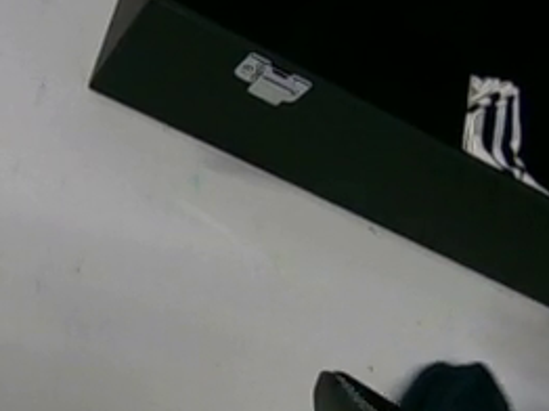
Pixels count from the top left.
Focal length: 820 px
**what is distance of the open black case at [300, 126] to the camera
Use a full sentence.**
Seen from the camera, the open black case at [300, 126] lies at a depth of 0.391 m.

**Is distance camera to the surface at [250, 298] smaller than 0.9 m? Yes or no?**
Yes

**distance from camera to the surface at [256, 303]? Use a full sentence.**
From the viewpoint of this photo, the surface at [256, 303] is 0.402 m away.

**How far is the surface at [7, 135] from where the picture was taken? Use a full sentence.**
Seen from the camera, the surface at [7, 135] lies at a depth of 0.362 m.

